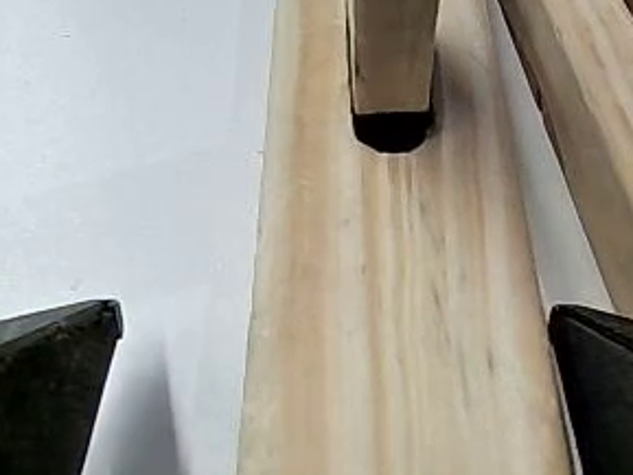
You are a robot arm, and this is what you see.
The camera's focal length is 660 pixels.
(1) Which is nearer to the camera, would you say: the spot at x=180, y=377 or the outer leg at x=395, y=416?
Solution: The outer leg at x=395, y=416 is in front.
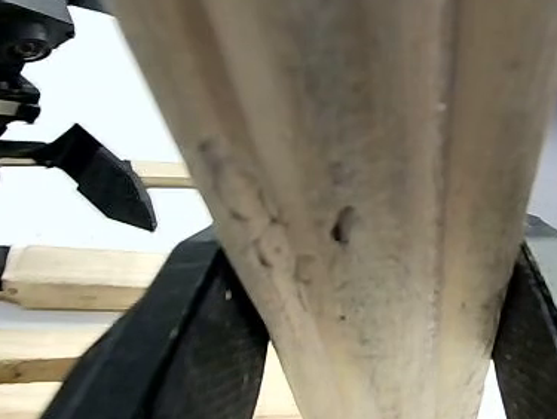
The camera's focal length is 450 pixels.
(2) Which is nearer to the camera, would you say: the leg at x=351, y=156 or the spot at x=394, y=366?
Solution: The leg at x=351, y=156 is in front.
